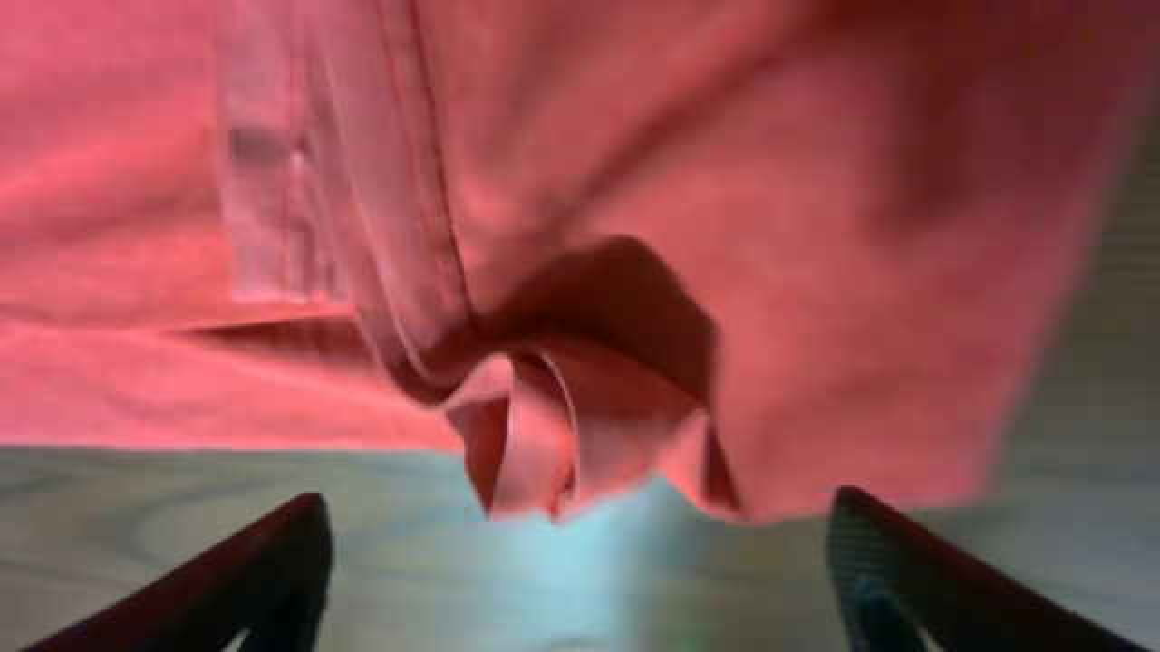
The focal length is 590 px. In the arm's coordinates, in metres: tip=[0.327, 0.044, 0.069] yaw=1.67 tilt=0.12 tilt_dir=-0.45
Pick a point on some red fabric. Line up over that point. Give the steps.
Red fabric: at (599, 241)
Where the gripper would land: (587, 380)
Offset right in the picture ≈ 0.001 m
Offset up in the picture ≈ 0.021 m
Picture right, in the arm's axes = (cos(yaw), sin(yaw)) = (cos(1.67), sin(1.67)) = (-0.099, 0.995)
Picture up, in the arm's axes = (-sin(yaw), cos(yaw)) = (-0.995, -0.099)
Move = offset right * picture right + offset up * picture up = 0.001 * (-0.099, 0.995) + 0.021 * (-0.995, -0.099) = (-0.021, -0.001) m
Target = tip + move = (0.327, 0.044) + (-0.021, -0.001) = (0.306, 0.043) m
Distance to move = sqrt((-0.021)^2 + (-0.001)^2) = 0.021 m
Lined up already (within 0.02 m)? 0.021 >= 0.02, so no
